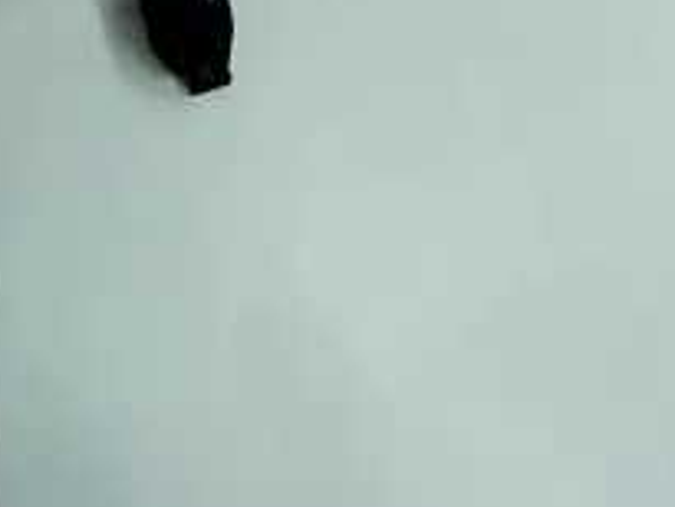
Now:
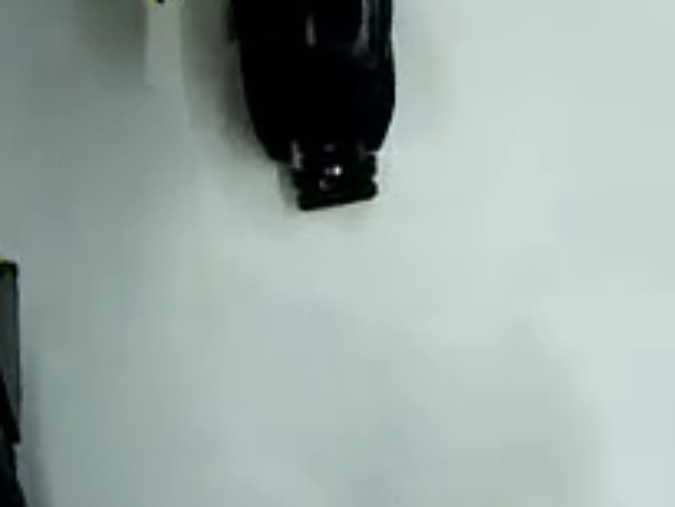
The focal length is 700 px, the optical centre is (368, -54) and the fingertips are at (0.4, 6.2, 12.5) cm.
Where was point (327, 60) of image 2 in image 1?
[198, 5]
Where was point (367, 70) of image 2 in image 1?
[217, 11]
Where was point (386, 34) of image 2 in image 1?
out of view
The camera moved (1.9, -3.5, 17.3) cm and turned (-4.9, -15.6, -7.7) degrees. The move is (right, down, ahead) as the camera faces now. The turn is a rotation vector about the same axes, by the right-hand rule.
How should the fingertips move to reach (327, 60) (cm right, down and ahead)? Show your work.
In image 1: (198, 5)
Lens distortion: small
Corrected for the turn = (198, 5) rotated by (4.9, 15.6, 7.7) degrees = (389, -66)
Shift in y = -66 - 60 = -126 px
Pixels from centre = -66 - (-54) = -12 px
Depth = (focal length * move down - pixels from centre * move ahead) / shift = (700 * (-3.5) - (-12) * 17.3) / (-126) = (-2450 - (-207.6)) / (-126) = -2242.4 / (-126) = 17.8 cm
Right of the camera = (x - centre x) * depth / focal length = (327 - 368) * 17.8 / 700 = -1.0 cm
Down from the camera = (y - centre y) * depth / focal length = (60 - (-54)) * 17.8 / 700 = 2.9 cm
From the fingertips = (right, down, depth) - fingertips = (-1.0, 2.9, 17.8) - (0.4, 6.2, 12.5) = (-1.4, -3.3, 5.3) cm
If I closed now, would that point be between the fingertips? no
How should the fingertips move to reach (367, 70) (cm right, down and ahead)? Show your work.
In image 1: (217, 11)
Lens distortion: small
Corrected for the turn = (217, 11) rotated by (4.9, 15.6, 7.7) degrees = (407, -58)
Shift in y = -58 - 70 = -128 px
Pixels from centre = -58 - (-54) = -4 px
Depth = (focal length * move down - pixels from centre * move ahead) / shift = (700 * (-3.5) - (-4) * 17.3) / (-128) = (-2450 - (-69.2)) / (-128) = -2380.8 / (-128) = 18.6 cm
Right of the camera = (x - centre x) * depth / focal length = (367 - 368) * 18.6 / 700 = 0.0 cm
Down from the camera = (y - centre y) * depth / focal length = (70 - (-54)) * 18.6 / 700 = 3.3 cm
From the fingertips = (right, down, depth) - fingertips = (0.0, 3.3, 18.6) - (0.4, 6.2, 12.5) = (-0.4, -2.9, 6.1) cm
If I closed now, would that point be between the fingertips? no
